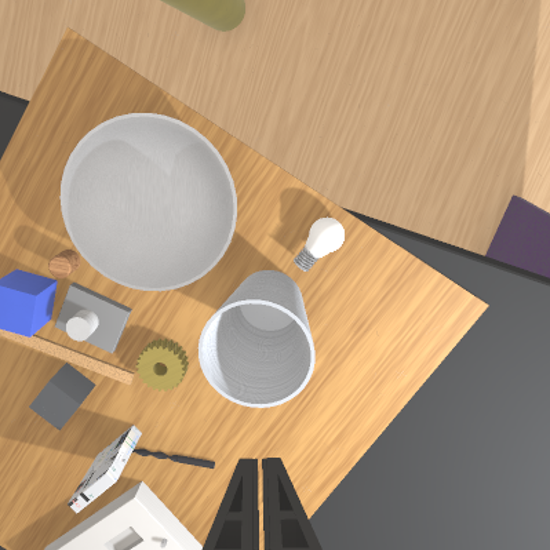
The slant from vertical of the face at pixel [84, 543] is 89°.
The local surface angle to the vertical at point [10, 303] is 90°.
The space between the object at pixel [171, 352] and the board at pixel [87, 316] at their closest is 25 mm.
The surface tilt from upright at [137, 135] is 45°.
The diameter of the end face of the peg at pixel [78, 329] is 23 mm.
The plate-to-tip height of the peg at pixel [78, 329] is 19 mm.
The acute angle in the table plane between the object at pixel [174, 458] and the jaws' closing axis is 8°.
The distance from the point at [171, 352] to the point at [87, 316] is 84 mm.
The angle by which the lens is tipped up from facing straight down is 19°.
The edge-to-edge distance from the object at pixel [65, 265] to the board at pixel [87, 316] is 11 mm.
